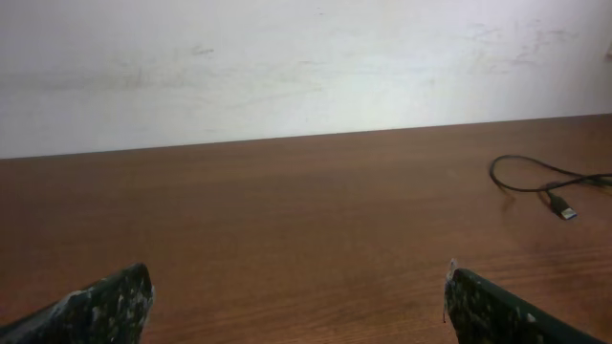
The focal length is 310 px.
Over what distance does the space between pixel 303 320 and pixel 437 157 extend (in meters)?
0.41

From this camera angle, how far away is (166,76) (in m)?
0.55

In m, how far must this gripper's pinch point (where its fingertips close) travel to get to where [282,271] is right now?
0.24

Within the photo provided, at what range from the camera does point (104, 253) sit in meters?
0.34

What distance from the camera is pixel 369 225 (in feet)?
1.28

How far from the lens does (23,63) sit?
1.628 feet

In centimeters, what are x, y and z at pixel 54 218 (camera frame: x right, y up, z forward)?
(-32.8, -5.9, 40.0)

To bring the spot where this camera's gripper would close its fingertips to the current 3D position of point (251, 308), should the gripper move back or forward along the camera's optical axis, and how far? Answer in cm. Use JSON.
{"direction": "forward", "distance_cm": 18.9}

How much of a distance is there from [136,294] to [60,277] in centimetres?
31.6

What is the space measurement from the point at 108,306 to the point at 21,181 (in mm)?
576

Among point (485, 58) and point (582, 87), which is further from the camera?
point (582, 87)

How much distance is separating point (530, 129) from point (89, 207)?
33.39 inches

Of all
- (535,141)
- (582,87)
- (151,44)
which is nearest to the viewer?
(151,44)

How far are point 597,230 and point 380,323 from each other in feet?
1.06

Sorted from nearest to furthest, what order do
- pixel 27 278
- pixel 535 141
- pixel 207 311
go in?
pixel 207 311 < pixel 27 278 < pixel 535 141

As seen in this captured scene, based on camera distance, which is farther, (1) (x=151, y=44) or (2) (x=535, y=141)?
(2) (x=535, y=141)

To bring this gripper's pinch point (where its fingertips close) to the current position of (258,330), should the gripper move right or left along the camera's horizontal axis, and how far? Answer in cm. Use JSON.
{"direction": "left", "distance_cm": 4.0}

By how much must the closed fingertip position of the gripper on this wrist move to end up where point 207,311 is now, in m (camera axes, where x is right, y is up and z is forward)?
(-0.090, -0.092, 0.186)

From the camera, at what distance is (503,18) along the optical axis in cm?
61.4

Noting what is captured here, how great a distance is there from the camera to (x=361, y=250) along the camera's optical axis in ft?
1.15

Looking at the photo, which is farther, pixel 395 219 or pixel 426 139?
pixel 426 139

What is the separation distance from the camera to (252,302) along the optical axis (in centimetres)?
28.9

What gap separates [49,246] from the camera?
13.98 inches

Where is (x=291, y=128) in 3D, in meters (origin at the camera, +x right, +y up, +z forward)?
(-0.032, 0.090, 0.636)

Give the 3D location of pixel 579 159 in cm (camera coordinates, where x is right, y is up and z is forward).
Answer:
(49.3, 2.5, 55.6)

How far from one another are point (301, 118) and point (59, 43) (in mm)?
420

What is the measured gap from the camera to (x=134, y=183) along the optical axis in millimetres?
475
